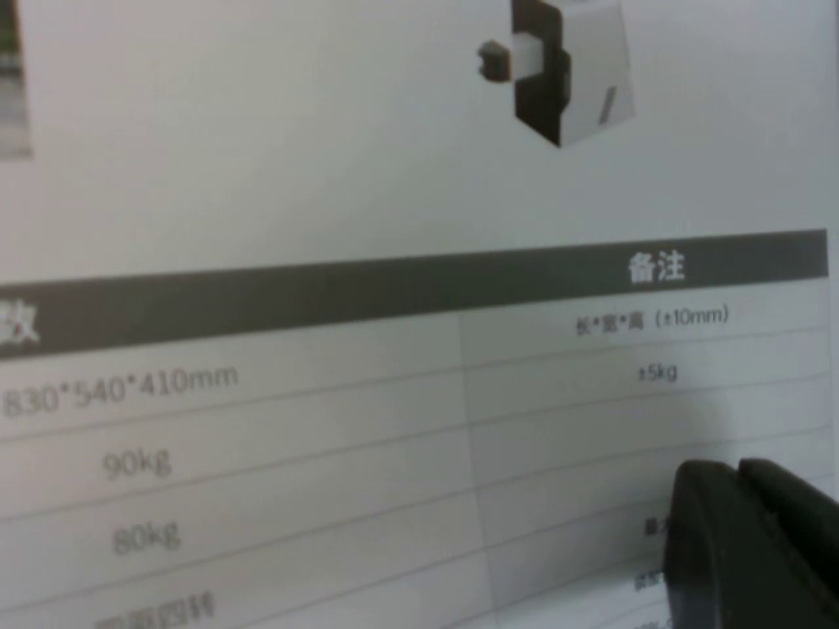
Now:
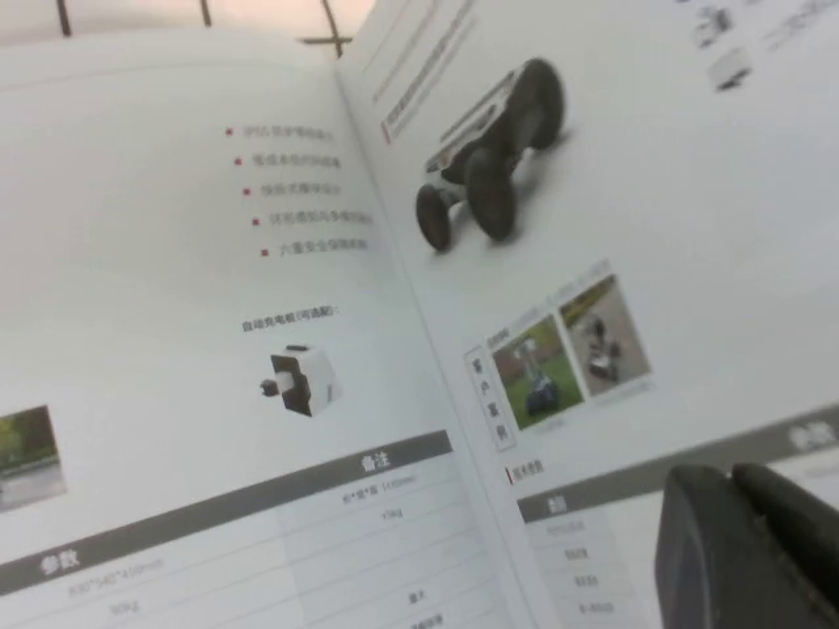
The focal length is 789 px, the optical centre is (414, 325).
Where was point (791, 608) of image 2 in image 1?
on the gripper
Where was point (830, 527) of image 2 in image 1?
on the gripper
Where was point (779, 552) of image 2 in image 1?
on the gripper
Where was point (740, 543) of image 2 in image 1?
on the gripper
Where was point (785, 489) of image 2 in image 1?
on the gripper
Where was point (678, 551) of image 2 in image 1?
on the gripper
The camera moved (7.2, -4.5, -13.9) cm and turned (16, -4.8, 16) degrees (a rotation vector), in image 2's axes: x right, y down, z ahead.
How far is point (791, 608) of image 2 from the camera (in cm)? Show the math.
Match in image 1: it moves with the camera, so can't triangulate
Depth by eye ≈ 7.5 cm
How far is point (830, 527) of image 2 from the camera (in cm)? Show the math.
Match in image 1: it moves with the camera, so can't triangulate
Depth by eye ≈ 9.1 cm
